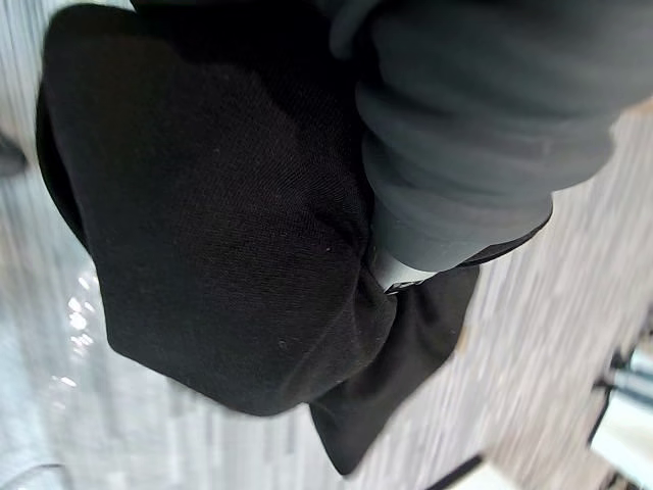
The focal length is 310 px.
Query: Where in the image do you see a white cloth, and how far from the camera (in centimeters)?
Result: This photo doesn't show any white cloth.
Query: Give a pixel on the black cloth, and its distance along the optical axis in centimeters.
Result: (225,235), 7.2 cm
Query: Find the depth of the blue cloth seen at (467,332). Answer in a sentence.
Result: There isn't a blue cloth in this view.
